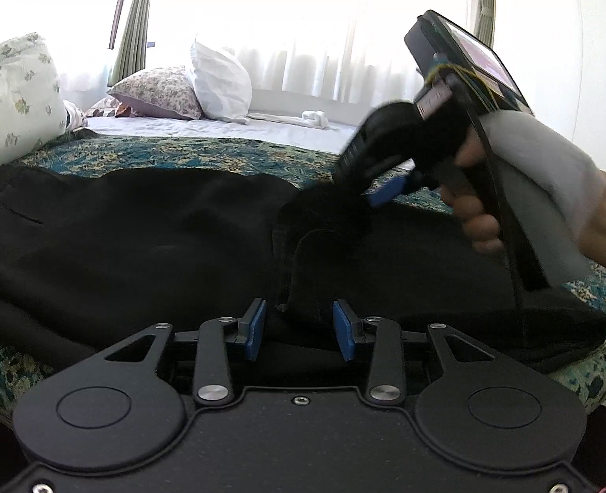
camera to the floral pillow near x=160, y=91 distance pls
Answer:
It's about 92.9 centimetres away.
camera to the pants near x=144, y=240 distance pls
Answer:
It's about 19.4 centimetres away.
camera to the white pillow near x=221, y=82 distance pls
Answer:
It's about 96.6 centimetres away.
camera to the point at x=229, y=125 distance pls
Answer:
It's about 92.2 centimetres away.
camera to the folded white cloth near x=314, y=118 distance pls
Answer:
It's about 126.0 centimetres away.
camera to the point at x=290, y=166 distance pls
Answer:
It's about 48.9 centimetres away.
